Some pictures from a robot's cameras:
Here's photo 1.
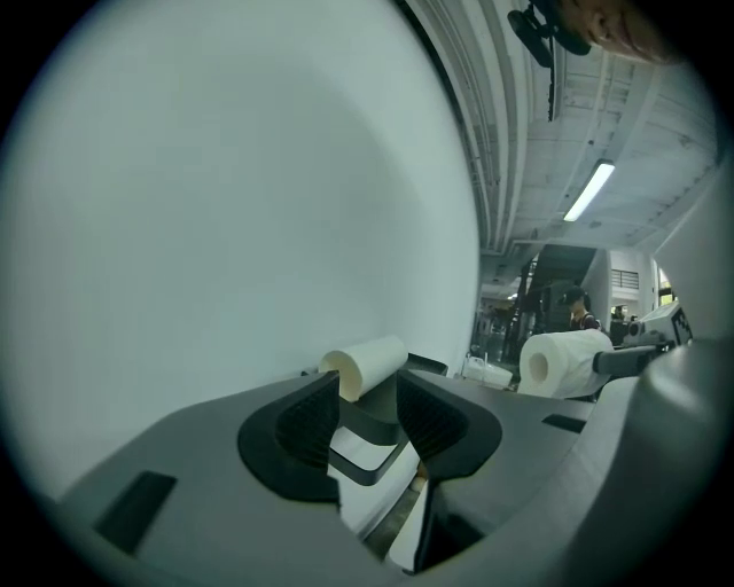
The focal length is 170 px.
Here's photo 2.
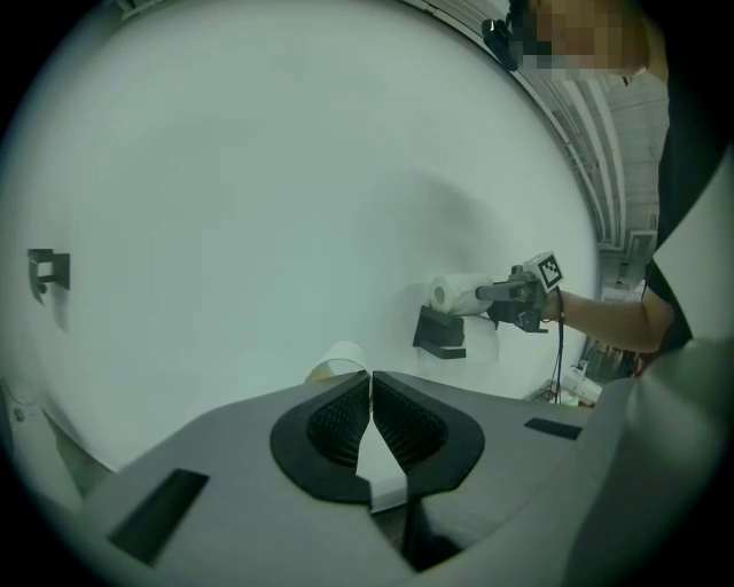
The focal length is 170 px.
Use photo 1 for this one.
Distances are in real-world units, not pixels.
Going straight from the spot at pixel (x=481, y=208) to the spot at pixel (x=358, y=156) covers 271.0 cm.
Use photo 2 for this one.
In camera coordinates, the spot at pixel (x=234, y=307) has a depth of 26.6 cm.
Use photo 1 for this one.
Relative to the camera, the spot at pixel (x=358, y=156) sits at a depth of 20.4 cm.
